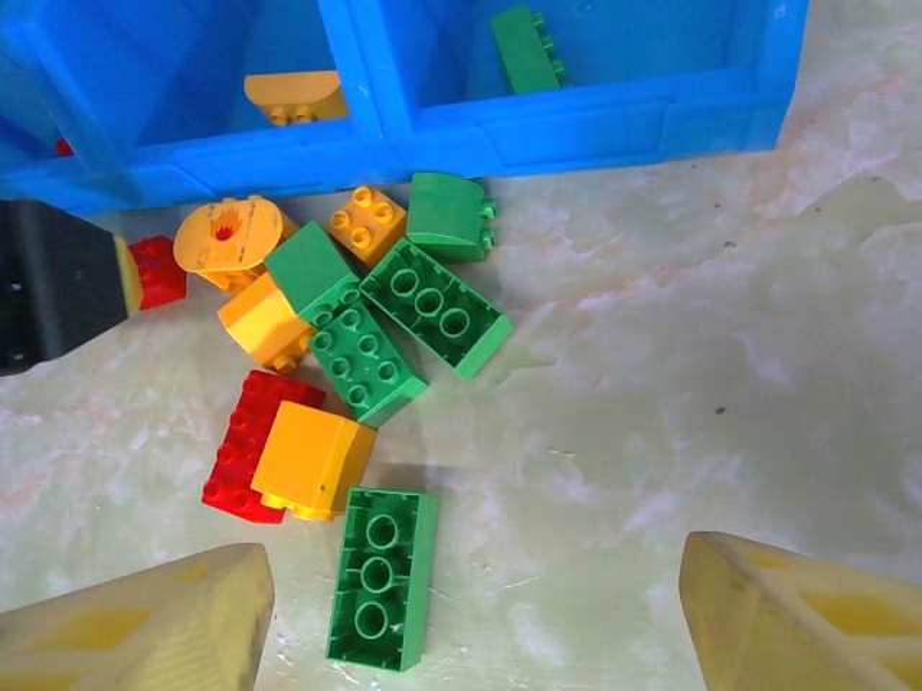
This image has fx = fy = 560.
To have a horizontal scan of the image reach the orange block located at <314, 454> before the long green brick located at <458, 324>, should it begin at the left or right edge?

left

If the photo were cut vertically halfway between the orange block located at <314, 454> and the long green brick located at <458, 324>, would the long green brick located at <458, 324> be on the right or left piece?

right

